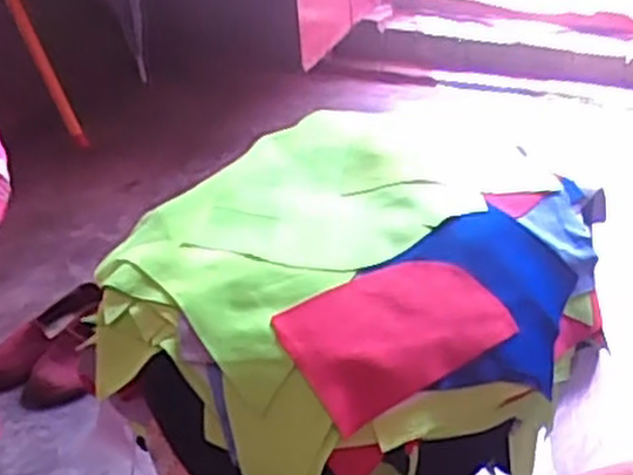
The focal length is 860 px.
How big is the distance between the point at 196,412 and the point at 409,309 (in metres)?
0.153

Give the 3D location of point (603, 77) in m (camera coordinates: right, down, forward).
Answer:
(0.656, -0.362, 1.963)

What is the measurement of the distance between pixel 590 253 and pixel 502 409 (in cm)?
16.7

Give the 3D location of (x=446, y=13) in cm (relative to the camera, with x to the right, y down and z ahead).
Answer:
(33.7, -57.2, 226.8)

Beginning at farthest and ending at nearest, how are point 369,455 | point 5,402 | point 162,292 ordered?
1. point 5,402
2. point 162,292
3. point 369,455

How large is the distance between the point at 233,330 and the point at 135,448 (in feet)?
0.472

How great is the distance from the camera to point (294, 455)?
51.9 centimetres

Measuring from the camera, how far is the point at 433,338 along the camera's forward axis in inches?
21.70

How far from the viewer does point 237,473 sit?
540 mm

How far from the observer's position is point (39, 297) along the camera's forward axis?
142.3 centimetres

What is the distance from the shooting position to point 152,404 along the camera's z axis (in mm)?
557

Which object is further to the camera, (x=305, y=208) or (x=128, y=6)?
(x=128, y=6)

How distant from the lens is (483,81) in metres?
2.114

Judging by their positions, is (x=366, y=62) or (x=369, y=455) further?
(x=366, y=62)

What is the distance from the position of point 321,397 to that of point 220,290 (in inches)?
4.17

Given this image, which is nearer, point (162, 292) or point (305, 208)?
point (162, 292)

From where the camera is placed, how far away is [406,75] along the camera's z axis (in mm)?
2163

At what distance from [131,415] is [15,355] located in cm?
72.1

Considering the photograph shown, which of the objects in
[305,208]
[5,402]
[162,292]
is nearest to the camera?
[162,292]

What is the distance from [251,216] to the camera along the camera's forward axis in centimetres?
64.3

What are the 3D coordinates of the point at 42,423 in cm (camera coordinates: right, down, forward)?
(-36.8, 25.3, 116.8)

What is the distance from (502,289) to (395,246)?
0.269 ft

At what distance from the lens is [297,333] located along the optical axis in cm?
54.3
